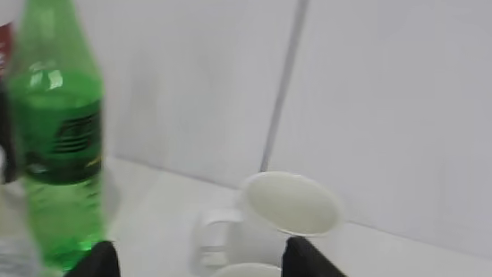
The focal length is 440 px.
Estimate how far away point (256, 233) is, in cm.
32.5
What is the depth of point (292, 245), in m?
0.113
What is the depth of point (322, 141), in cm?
43.1
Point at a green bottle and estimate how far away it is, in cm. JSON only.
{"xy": [54, 80], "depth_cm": 26.8}
